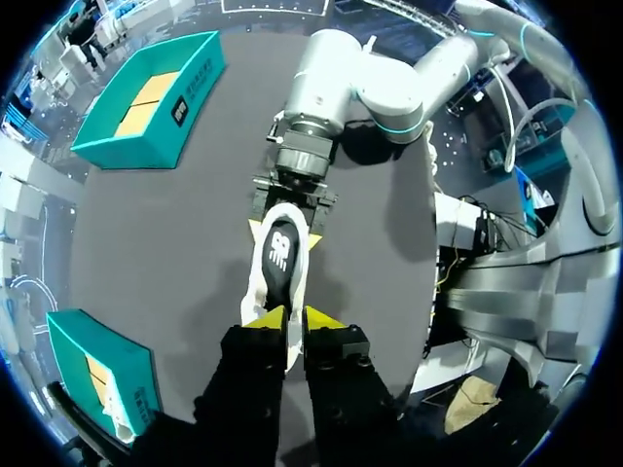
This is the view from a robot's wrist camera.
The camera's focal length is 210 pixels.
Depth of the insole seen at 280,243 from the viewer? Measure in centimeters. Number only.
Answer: 33.0
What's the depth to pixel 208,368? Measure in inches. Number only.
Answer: 12.5
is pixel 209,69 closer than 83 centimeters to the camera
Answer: Yes
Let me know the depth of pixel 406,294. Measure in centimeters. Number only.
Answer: 38.4
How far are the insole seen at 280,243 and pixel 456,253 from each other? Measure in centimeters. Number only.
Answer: 74.2
